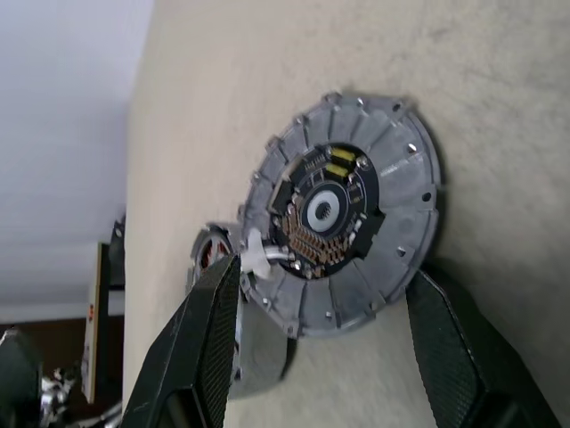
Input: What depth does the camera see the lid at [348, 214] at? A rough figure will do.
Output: approx. 11 cm
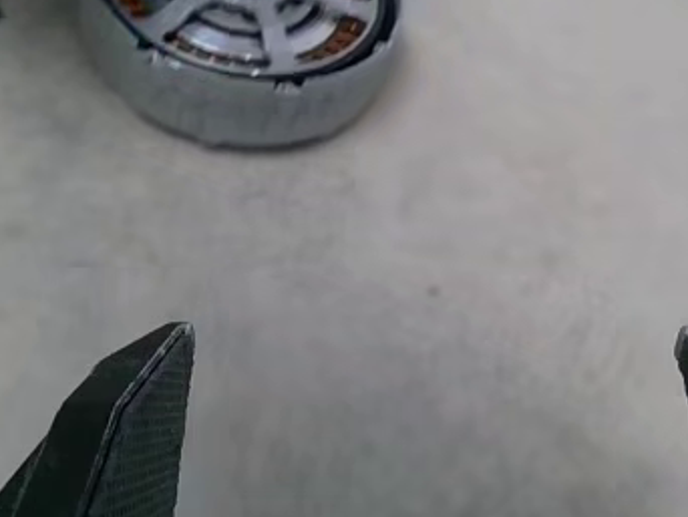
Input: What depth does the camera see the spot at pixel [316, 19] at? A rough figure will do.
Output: approx. 22 cm
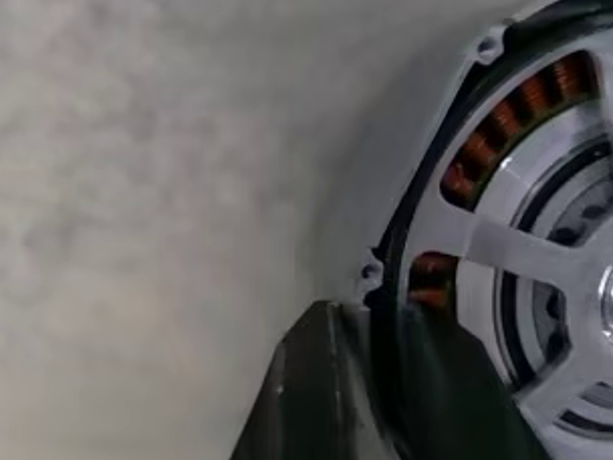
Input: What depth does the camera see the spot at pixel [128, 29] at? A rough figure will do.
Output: approx. 11 cm
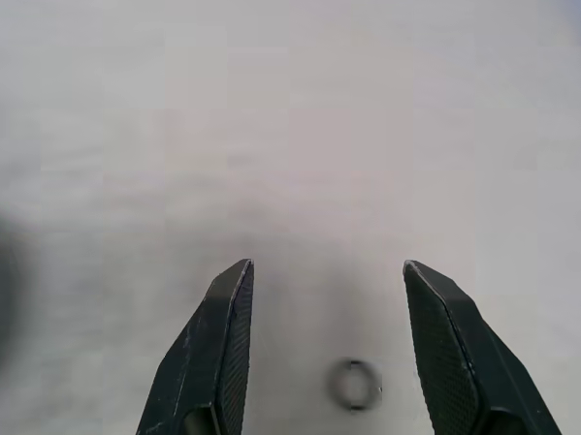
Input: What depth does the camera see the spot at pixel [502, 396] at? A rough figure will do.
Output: approx. 6 cm
